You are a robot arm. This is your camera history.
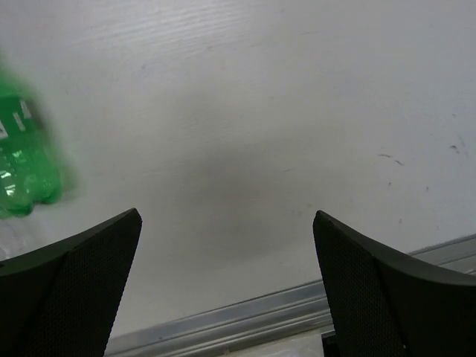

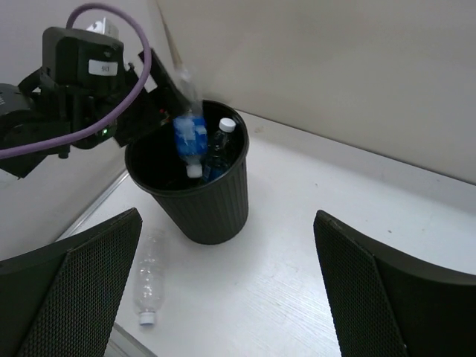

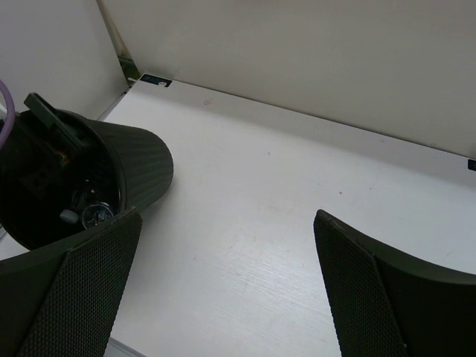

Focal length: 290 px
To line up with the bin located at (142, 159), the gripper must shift left.
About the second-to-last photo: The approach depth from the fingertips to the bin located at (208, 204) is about 22.5 cm.
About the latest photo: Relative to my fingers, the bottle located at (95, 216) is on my left.
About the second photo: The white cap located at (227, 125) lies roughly 43.8 cm from the fingertips.
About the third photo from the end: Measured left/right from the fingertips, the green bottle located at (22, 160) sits 17.9 cm left.
